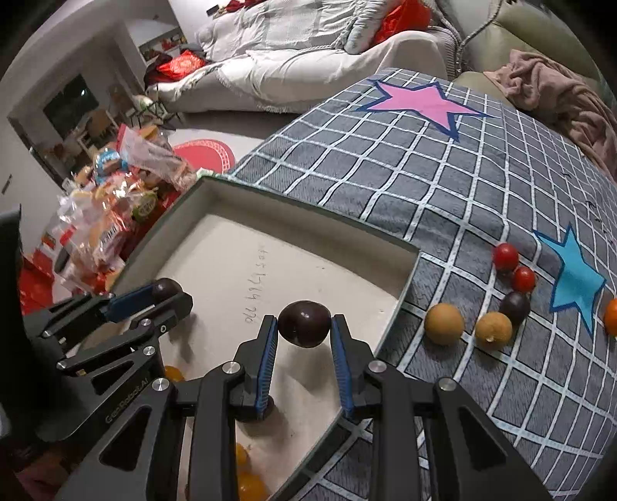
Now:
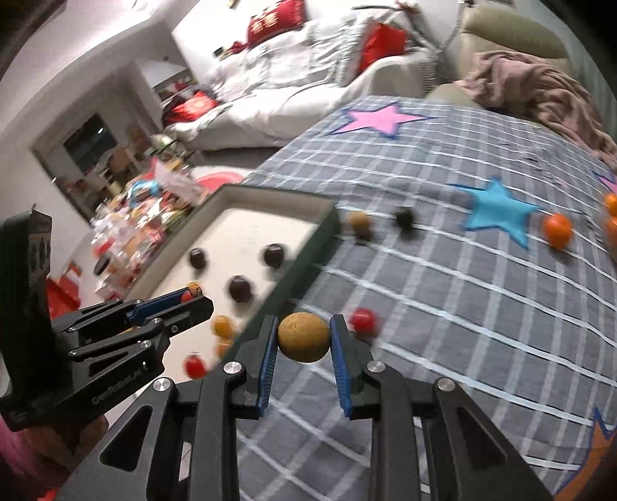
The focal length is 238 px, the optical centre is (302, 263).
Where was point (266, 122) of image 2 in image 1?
[258, 85]
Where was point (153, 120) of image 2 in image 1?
[137, 80]
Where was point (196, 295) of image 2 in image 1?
moved
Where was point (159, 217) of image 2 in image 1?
[127, 198]
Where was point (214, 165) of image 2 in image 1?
[197, 129]
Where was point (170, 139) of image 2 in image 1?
[150, 100]
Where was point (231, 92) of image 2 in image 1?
[221, 51]
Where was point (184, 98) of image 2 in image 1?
[170, 57]
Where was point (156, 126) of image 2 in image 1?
[139, 86]
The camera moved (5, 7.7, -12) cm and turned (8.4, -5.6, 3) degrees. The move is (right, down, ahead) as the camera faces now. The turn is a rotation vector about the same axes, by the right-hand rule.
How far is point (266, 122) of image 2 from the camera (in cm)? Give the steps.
Same point in image 1: (258, 85)
Lens distortion: too large to triangulate
Estimated depth ≈ 129.0 cm
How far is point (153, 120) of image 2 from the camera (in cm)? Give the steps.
Same point in image 1: (137, 80)
Lens distortion: too large to triangulate
Estimated depth ≈ 345.7 cm
